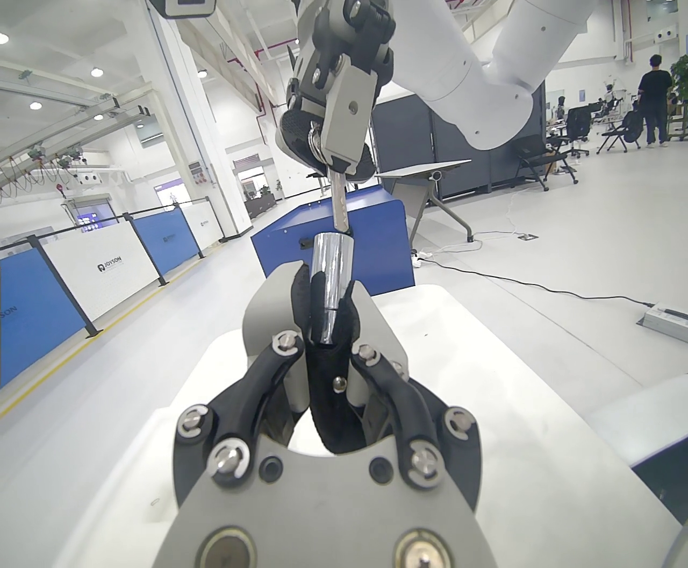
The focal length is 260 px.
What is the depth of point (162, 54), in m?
4.370
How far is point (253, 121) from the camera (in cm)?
699.4
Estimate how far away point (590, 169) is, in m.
3.674
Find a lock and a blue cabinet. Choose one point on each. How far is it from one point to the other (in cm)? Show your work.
Lock: pixel (332, 258), depth: about 11.6 cm
Blue cabinet: pixel (377, 251), depth: about 66.3 cm
Difference in the image plane: about 14.6 cm
Depth difference = 66.3 - 11.6 = 54.7 cm
Distance = sqrt(difference in the image plane^2 + depth difference^2) = sqrt(14.6^2 + 54.7^2) = 56.6 cm
